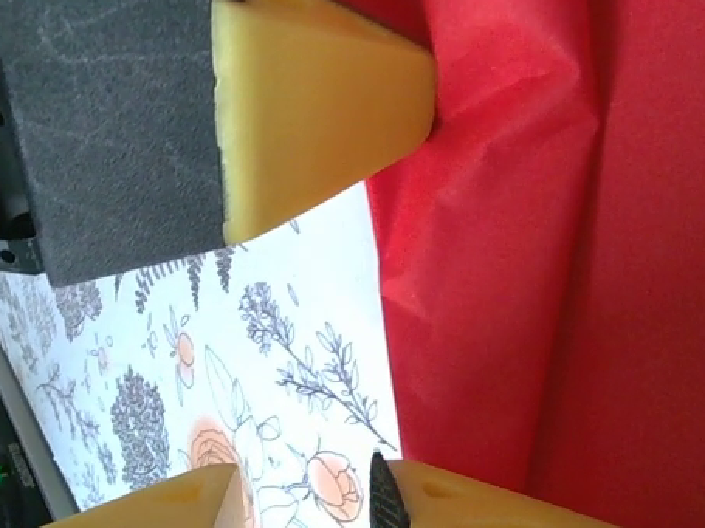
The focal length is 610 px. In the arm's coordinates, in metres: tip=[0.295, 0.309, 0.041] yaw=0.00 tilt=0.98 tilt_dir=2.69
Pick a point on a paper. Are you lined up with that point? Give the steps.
Paper: pixel (578, 197)
Where the gripper would land, going straight down: (419, 449)
Error right in the picture ≈ 0.028 m
Error up in the picture ≈ 0.044 m
Picture right, in the arm's axes = (cos(yaw), sin(yaw)) = (cos(0.00), sin(0.00)) = (1.000, 0.000)
Picture up, in the arm's axes = (-sin(yaw), cos(yaw)) = (0.000, 1.000)
Move = error right × picture right + error up × picture up = 0.028 × (1.000, 0.000) + 0.044 × (0.000, 1.000) = (0.028, 0.044) m
Goal = tip + move = (0.295, 0.309) + (0.028, 0.044) = (0.323, 0.353) m
Distance to move = √(0.028² + 0.044²) = 0.052 m
Lined up (within 0.02 m)? 0.052 ≥ 0.02, so no
